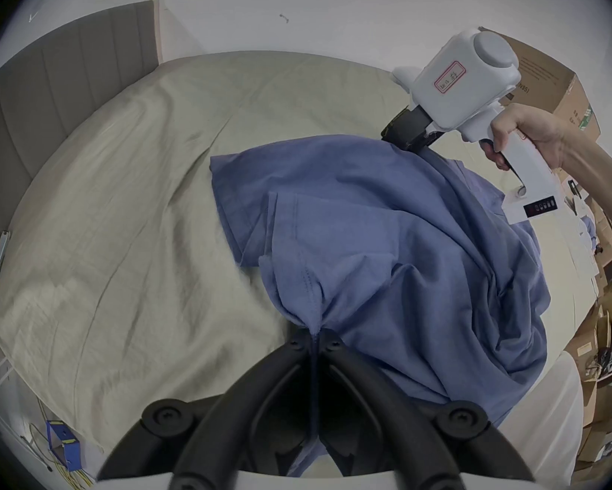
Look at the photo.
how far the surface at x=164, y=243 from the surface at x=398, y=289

about 20.1 cm

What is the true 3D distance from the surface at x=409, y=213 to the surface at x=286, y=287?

about 13.0 cm

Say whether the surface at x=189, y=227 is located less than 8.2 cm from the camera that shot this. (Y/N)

N

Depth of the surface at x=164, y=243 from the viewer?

about 16.9 cm

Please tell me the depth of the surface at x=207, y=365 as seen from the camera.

about 12.6 cm

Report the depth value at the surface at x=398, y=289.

about 13.8 cm

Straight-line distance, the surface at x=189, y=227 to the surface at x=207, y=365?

about 12.2 cm

